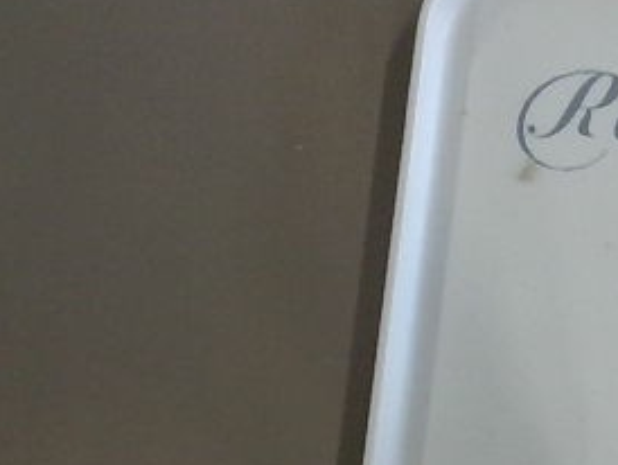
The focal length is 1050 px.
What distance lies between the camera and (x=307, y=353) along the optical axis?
271 mm

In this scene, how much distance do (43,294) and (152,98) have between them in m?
0.058

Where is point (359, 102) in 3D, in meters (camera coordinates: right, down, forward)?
(0.014, -0.034, 0.279)

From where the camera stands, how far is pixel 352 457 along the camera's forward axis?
0.875ft

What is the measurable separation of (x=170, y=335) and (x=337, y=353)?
0.043 meters

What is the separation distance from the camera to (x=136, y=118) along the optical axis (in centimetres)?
28.2

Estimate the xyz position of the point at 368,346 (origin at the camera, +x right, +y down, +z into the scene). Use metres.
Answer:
(0.015, 0.029, 0.270)

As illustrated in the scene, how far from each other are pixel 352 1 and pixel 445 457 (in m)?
0.122

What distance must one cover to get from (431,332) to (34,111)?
117 millimetres

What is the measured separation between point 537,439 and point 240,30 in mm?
132

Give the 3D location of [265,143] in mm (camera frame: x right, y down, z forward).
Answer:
(-11, -23, 279)

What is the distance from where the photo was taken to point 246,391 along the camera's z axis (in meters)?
0.271

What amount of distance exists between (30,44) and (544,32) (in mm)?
134

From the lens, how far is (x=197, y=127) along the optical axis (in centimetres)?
28.1

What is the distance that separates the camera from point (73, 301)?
277mm

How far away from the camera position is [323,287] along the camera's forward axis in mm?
273

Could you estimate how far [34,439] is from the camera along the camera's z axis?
27.3cm

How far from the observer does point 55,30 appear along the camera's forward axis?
0.942 feet
